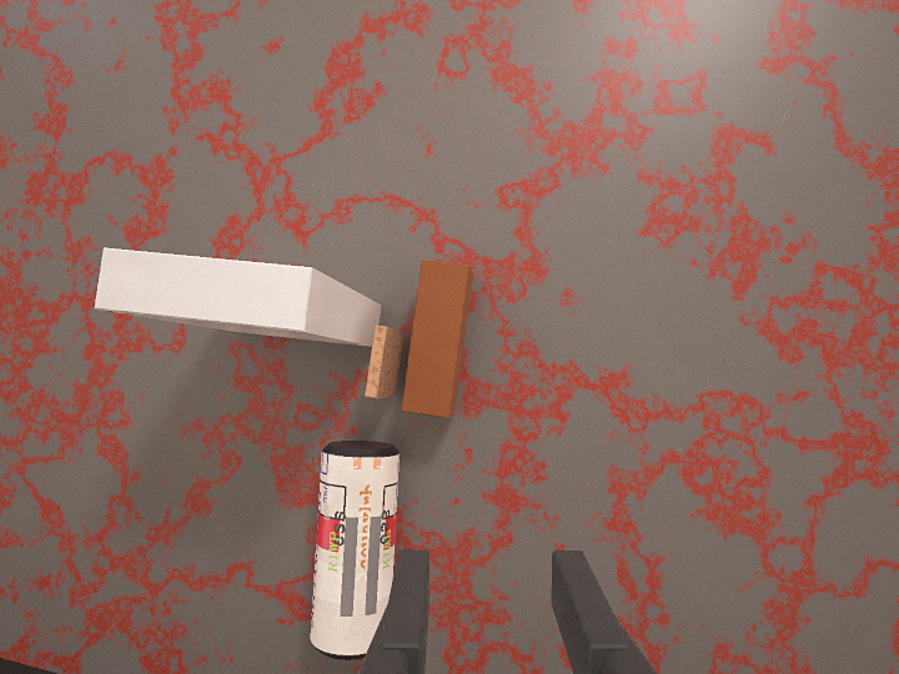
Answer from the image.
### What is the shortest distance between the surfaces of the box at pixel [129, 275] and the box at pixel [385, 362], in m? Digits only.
0.012

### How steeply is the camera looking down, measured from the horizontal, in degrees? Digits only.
83

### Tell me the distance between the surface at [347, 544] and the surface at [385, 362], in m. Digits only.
0.119

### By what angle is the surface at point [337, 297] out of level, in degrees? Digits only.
90

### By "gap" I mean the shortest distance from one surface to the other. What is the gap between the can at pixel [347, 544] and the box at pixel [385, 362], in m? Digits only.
0.034

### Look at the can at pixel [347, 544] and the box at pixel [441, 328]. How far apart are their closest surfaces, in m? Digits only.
0.026

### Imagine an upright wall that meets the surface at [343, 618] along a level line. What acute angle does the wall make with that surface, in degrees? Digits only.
86

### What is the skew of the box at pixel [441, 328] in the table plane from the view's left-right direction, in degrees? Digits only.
82

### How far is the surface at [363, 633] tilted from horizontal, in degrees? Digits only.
33

